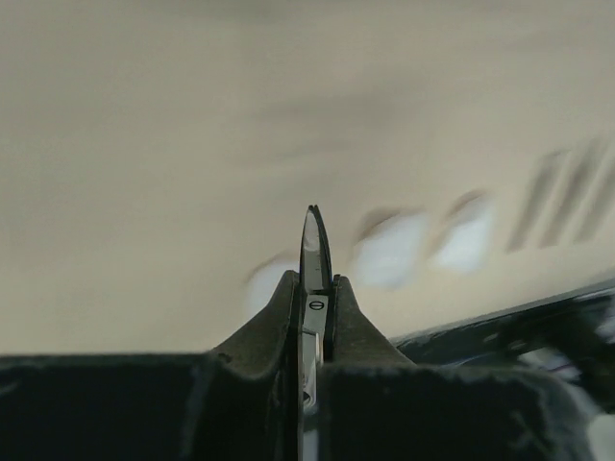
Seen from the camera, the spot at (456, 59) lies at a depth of 284 mm.
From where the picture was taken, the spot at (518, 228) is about 409 mm away.
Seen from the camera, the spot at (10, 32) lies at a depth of 208 mm.
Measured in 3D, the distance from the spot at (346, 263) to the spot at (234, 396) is 322 mm.
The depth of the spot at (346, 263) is 362 mm.
